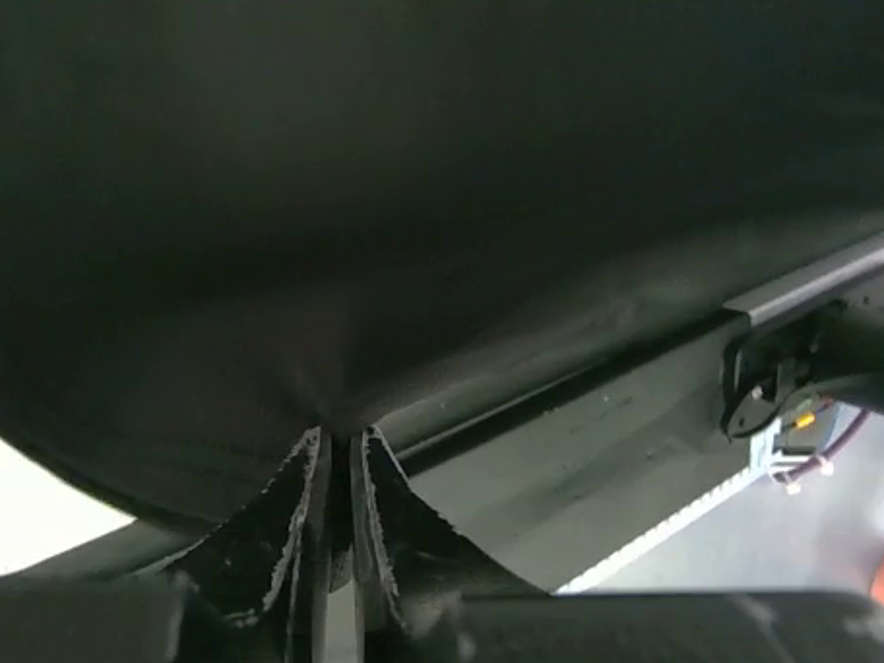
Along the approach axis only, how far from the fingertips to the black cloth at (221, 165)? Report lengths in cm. 13.5 cm
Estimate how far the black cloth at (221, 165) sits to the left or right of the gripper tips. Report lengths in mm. Left 41 mm
